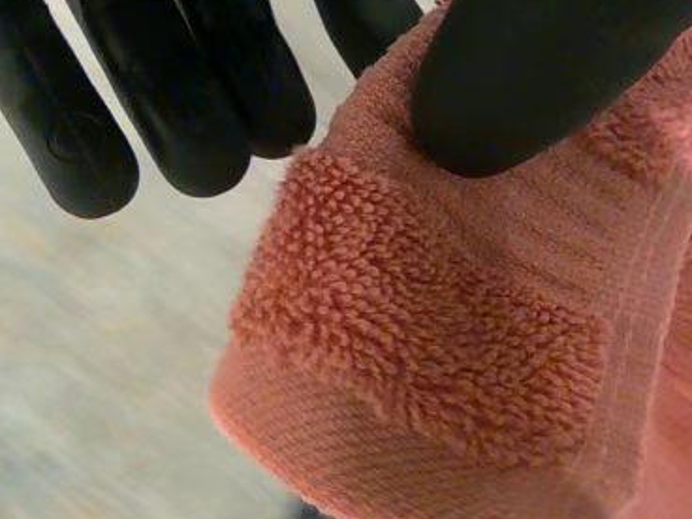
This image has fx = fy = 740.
please estimate depth for the surface at (125, 476)
In cm, please. around 76 centimetres
What depth does the camera see the surface at (220, 463) at? In cm, please. around 80 centimetres
At what distance from the camera does the surface at (93, 503) appear? In cm, please. around 76 centimetres
Estimate depth: the surface at (51, 463). In cm, please. around 73 centimetres
What's the distance to the surface at (158, 465) from the camera position? In cm, please. around 77 centimetres
Measure the surface at (36, 403) to the surface at (93, 503), straight line. In cm, please. around 12 centimetres
Say the depth of the surface at (83, 439). In cm, please. around 74 centimetres
What is the depth value of the surface at (36, 403)? In cm, please. around 71 centimetres
